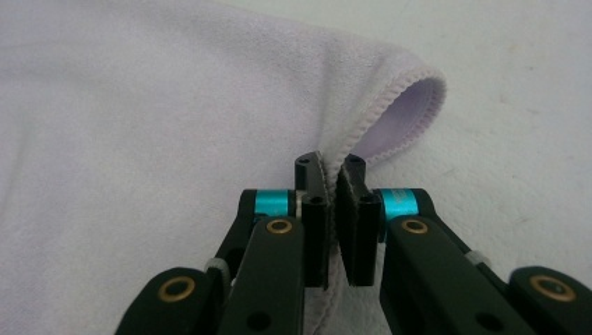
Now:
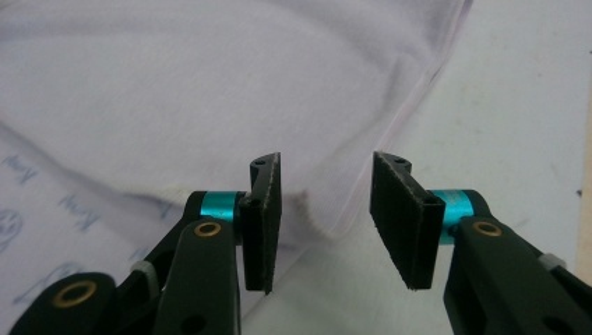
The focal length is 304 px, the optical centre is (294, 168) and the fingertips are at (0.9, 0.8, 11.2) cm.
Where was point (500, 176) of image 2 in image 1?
[567, 181]
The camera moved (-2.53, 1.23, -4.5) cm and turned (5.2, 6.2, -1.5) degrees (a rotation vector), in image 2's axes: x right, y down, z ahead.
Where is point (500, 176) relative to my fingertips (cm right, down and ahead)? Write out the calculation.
Match in image 1: (567, 181)
Lens distortion: small
Without the rotation = (567, 181) rotated by (-5.2, -6.2, 1.5) degrees = (514, 213)
Disparity in y = 213 − 176 = 37 px
Pixels from centre = 213 − 168 = 45 px
Depth = (focal length × move down − pixels from centre × move ahead) ÷ disparity = (304 × 1.23 − 45 × (-4.5)) ÷ 37 = (373.92 − (-202.5)) ÷ 37 = 576.42 ÷ 37 = 15.6 cm
Right of the camera = (x − centre x) × depth ÷ focal length = (500 − 294) × 15.6 ÷ 304 = 10.6 cm
Down from the camera = (y − centre y) × depth ÷ focal length = (176 − 168) × 15.6 ÷ 304 = 0.4 cm
From the fingertips = (right, down, depth) − fingertips = (10.6, 0.4, 15.6) − (0.9, 0.8, 11.2) = (9.7, -0.4, 4.4) cm
Would closing now pinch that exact spot? no
